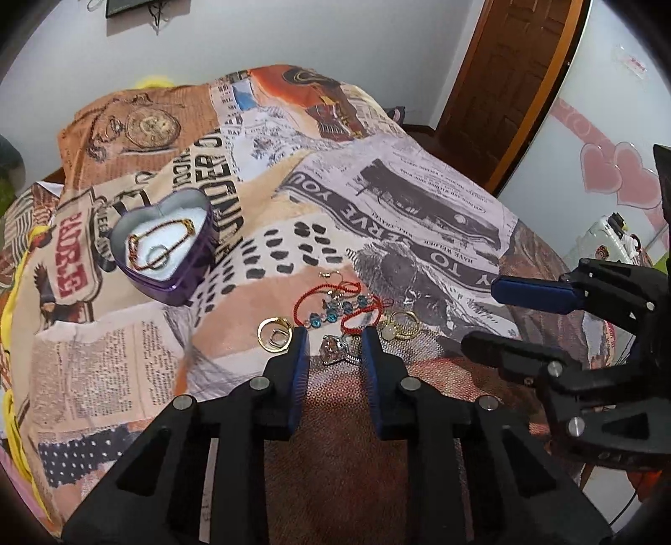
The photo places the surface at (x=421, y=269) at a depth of 17.4cm.
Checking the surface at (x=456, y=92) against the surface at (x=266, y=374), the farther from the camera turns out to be the surface at (x=456, y=92).
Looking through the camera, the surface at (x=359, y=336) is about 13.6cm away.
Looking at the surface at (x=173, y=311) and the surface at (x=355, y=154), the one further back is the surface at (x=355, y=154).
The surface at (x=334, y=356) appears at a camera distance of 12.8cm.
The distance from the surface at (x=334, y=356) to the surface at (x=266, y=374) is 4.9cm.
